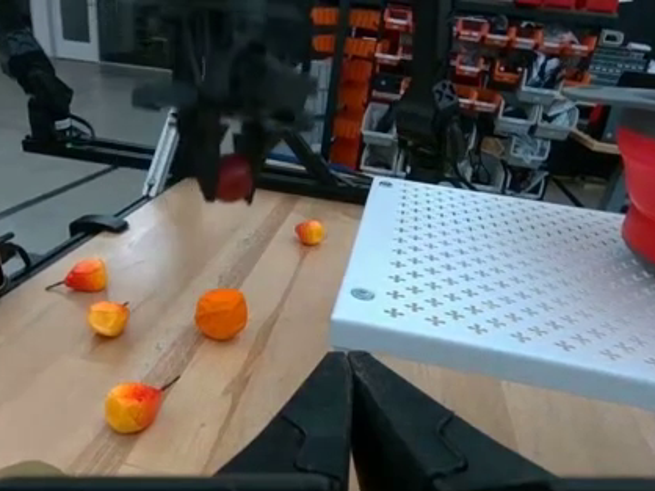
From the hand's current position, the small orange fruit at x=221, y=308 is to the left.
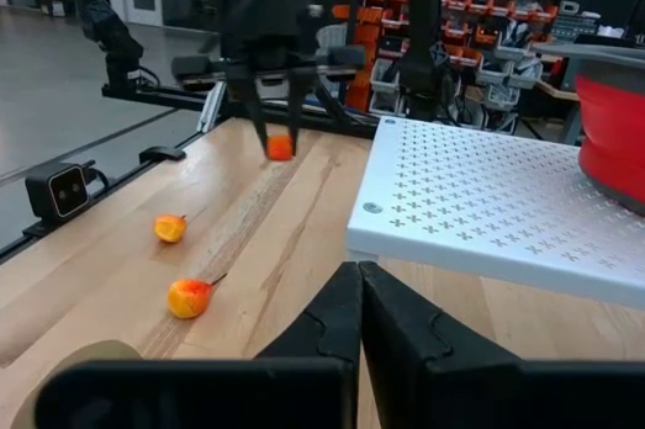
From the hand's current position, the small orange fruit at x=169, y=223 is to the left.
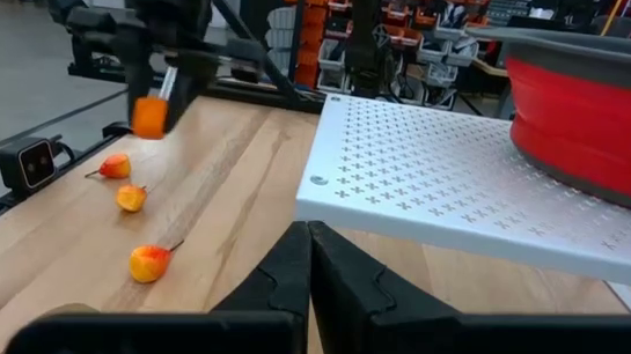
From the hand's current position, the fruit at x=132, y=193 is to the left.
